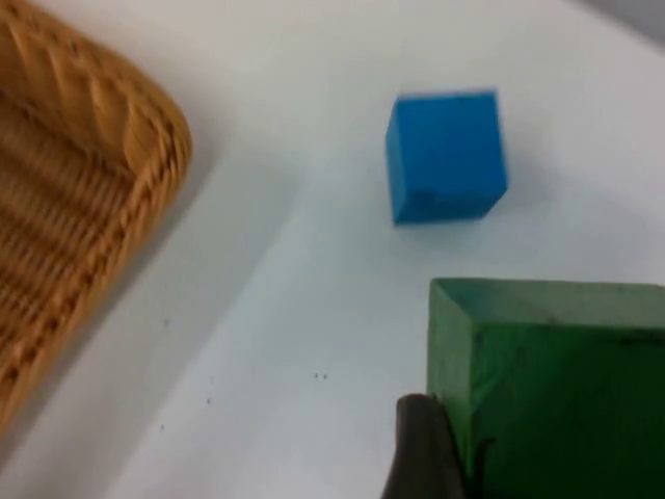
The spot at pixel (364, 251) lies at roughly 13.4 in from the camera.
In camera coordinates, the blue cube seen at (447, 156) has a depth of 11.9 in.
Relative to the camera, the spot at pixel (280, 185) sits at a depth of 13.7 in.
